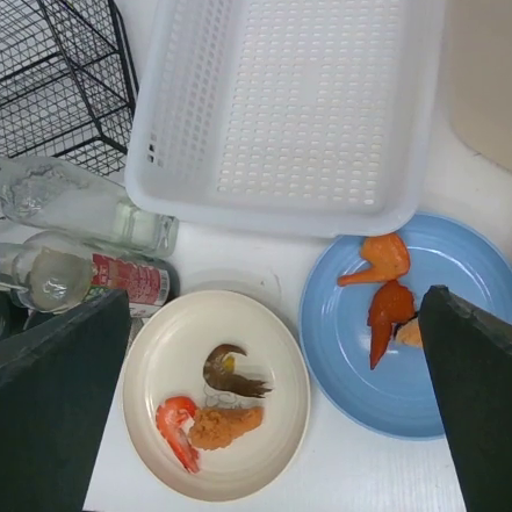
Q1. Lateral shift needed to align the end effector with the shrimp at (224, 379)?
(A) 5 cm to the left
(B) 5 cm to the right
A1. (A)

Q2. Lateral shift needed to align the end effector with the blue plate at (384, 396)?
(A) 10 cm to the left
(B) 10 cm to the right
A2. (B)

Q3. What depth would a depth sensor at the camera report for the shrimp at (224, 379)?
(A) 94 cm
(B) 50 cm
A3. (B)

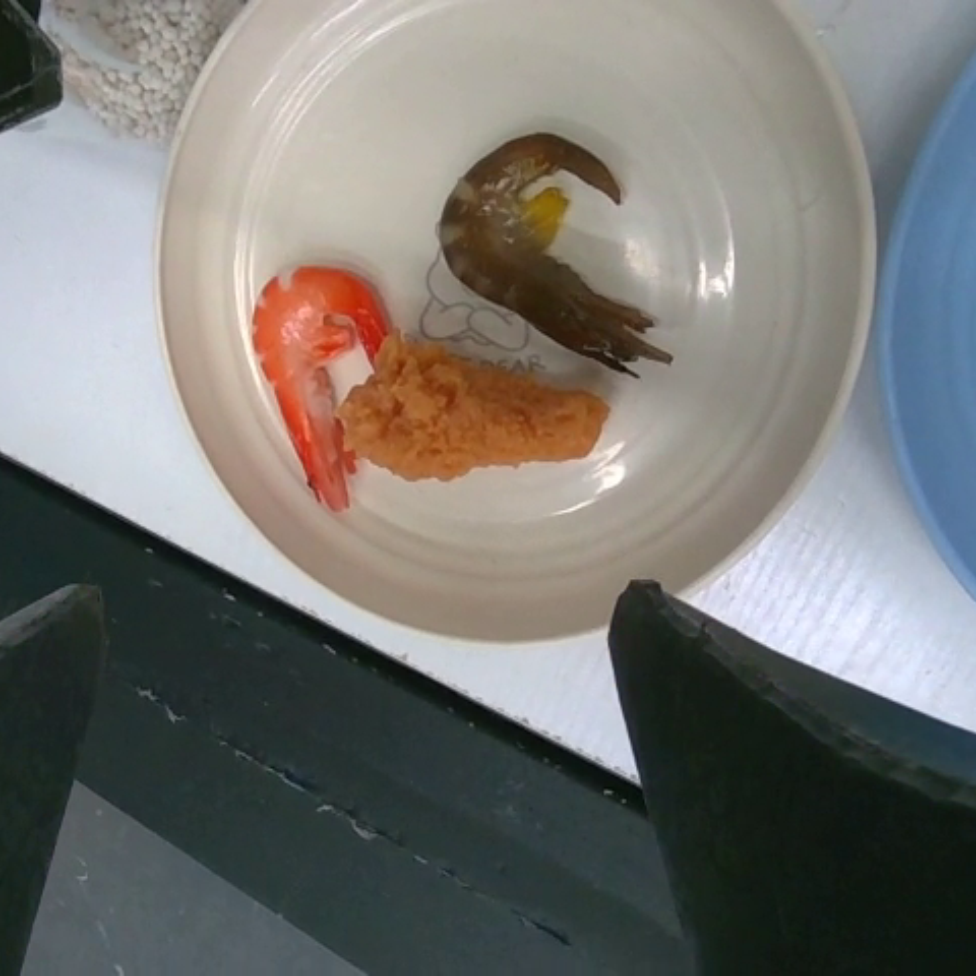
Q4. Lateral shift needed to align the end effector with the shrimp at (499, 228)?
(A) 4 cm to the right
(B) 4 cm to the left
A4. (A)

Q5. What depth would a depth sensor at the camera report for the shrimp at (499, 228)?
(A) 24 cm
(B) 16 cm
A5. (A)

